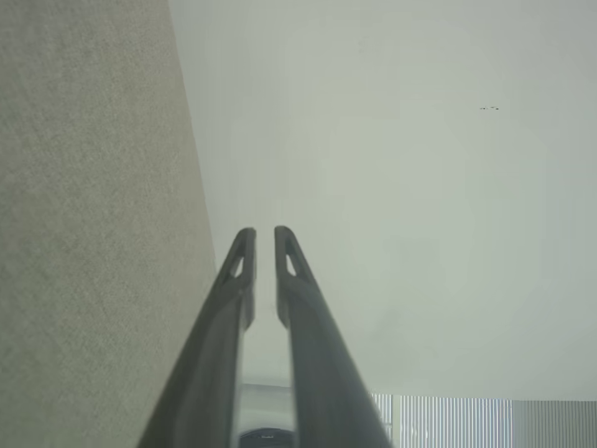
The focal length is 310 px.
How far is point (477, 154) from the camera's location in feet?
1.947

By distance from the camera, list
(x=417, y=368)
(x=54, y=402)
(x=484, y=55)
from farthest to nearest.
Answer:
(x=417, y=368) > (x=484, y=55) > (x=54, y=402)

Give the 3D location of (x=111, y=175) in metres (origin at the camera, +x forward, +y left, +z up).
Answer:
(0.192, 0.125, 0.033)

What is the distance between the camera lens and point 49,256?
0.147m

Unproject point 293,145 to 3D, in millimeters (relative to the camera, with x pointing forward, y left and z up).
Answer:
(614, 10, 160)

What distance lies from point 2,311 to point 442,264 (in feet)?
2.499

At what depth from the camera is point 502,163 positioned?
60.2 centimetres

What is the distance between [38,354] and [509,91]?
27.47 inches

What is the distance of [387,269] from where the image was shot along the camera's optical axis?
73.5cm

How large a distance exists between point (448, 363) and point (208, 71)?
3.227 ft

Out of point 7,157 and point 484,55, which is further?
point 484,55

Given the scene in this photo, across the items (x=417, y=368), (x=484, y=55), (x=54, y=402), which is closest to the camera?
(x=54, y=402)

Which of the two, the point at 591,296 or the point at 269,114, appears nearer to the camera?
the point at 269,114

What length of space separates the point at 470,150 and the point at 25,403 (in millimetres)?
688

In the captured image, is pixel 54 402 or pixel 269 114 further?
pixel 269 114

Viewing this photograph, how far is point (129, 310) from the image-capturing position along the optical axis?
0.222 metres

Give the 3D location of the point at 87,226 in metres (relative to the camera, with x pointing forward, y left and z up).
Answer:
(0.172, 0.127, -0.002)

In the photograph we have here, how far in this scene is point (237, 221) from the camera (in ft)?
2.386

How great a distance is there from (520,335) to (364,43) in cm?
84.5

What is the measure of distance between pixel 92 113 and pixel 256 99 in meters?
0.431

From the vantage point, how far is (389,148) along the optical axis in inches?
23.69

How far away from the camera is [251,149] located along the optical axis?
0.622 metres

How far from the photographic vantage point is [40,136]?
0.135m
